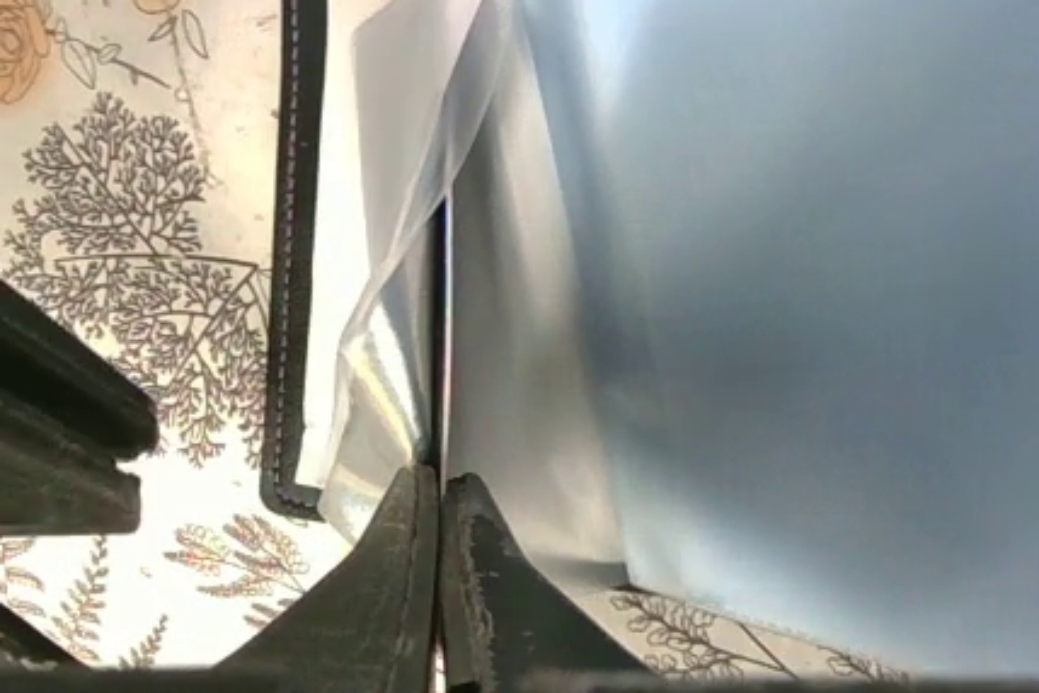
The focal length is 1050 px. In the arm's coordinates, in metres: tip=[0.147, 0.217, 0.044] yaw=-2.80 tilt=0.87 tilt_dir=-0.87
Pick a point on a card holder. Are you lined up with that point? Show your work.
Card holder: pixel (669, 483)
Going straight down, the gripper lands at: (532, 454)
Offset right in the picture ≈ 0.032 m
Offset up in the picture ≈ 0.003 m
Picture right, in the arm's axes = (cos(yaw), sin(yaw)) = (cos(-2.80), sin(-2.80)) = (-0.942, -0.335)
Picture up, in the arm's axes = (-sin(yaw), cos(yaw)) = (0.335, -0.942)
Move = offset right × picture right + offset up × picture up = 0.032 × (-0.942, -0.335) + 0.003 × (0.335, -0.942) = (-0.029, -0.014) m
Target = tip + move = (0.147, 0.217) + (-0.029, -0.014) = (0.118, 0.203) m
Distance to move = √((-0.029)² + (-0.014)²) = 0.032 m
Lined up (within 0.02 m)? 0.032 ≥ 0.02, so no
